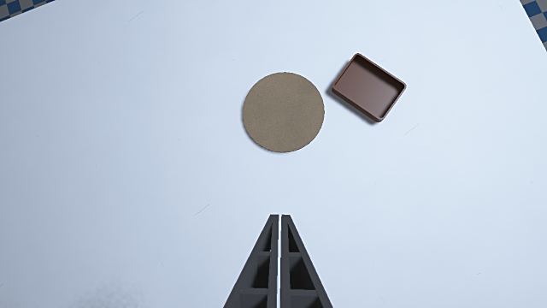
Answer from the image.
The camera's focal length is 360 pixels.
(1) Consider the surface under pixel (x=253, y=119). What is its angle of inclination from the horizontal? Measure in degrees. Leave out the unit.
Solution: 0
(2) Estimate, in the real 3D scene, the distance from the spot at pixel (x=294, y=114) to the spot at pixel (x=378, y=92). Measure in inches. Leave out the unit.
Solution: 3.6
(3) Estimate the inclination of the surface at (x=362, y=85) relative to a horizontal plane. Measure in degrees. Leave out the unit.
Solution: 0
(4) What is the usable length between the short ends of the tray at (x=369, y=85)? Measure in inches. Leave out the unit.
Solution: 2.4
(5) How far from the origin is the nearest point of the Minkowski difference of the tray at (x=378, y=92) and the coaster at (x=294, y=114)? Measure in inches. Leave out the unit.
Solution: 0.5
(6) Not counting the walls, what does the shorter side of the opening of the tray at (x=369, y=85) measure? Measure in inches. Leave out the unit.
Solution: 1.7
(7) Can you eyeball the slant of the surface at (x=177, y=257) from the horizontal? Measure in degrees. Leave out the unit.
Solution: 0
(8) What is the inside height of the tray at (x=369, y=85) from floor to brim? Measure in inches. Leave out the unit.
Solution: 0.4
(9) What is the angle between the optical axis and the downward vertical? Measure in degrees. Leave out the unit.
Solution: 9
